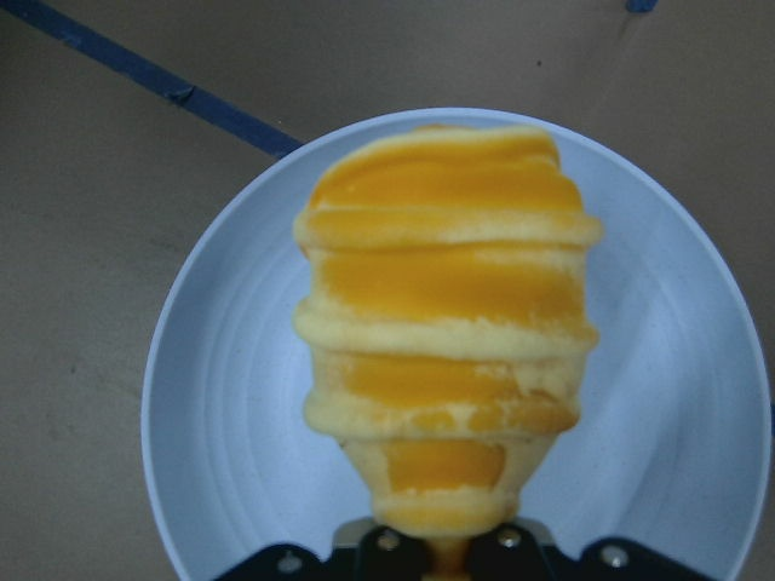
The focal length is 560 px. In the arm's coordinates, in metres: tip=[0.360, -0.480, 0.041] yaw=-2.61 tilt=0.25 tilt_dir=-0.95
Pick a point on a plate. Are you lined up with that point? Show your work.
Plate: at (660, 466)
Spot straight below the gripper: (432, 497)
Gap right in the image: about 0.080 m
Gap up in the image: about 0.003 m
Image right, in the arm's axes = (cos(yaw), sin(yaw)) = (cos(-2.61), sin(-2.61)) = (-0.862, -0.507)
Image up, in the arm's axes = (-sin(yaw), cos(yaw)) = (0.507, -0.862)
Move = gap right * image right + gap up * image up = 0.080 * (-0.862, -0.507) + 0.003 * (0.507, -0.862) = (-0.067, -0.043) m
New position = tip + move = (0.360, -0.480) + (-0.067, -0.043) = (0.293, -0.523) m
Length of the move = sqrt((-0.067)^2 + (-0.043)^2) = 0.080 m
Lined up (within 0.02 m)? 0.080 >= 0.02, so no
